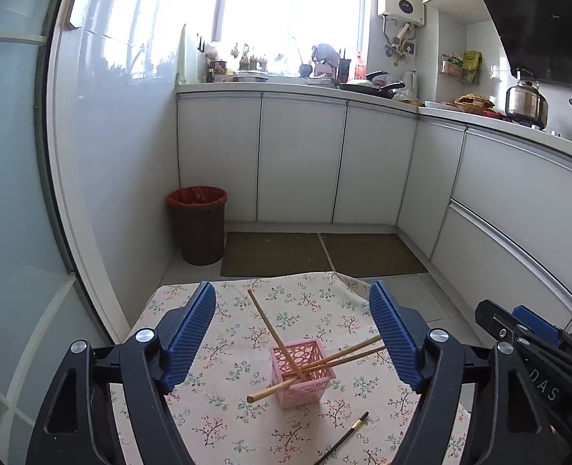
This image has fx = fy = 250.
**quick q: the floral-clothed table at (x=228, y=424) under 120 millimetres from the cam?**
no

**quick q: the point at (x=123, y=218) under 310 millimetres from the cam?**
no

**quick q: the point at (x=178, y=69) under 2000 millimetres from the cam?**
yes

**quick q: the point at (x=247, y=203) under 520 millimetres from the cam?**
no

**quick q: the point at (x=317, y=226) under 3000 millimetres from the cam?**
yes

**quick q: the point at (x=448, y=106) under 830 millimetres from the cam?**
no

